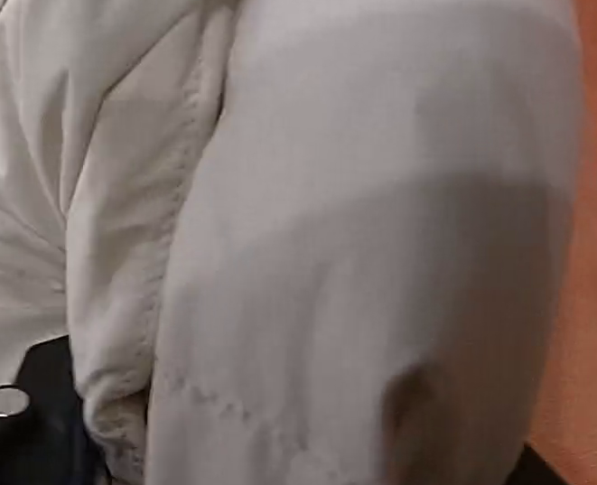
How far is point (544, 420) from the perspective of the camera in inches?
5.77

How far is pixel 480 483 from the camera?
0.216 feet

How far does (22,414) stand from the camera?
2.88 inches

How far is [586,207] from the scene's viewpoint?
0.156 m
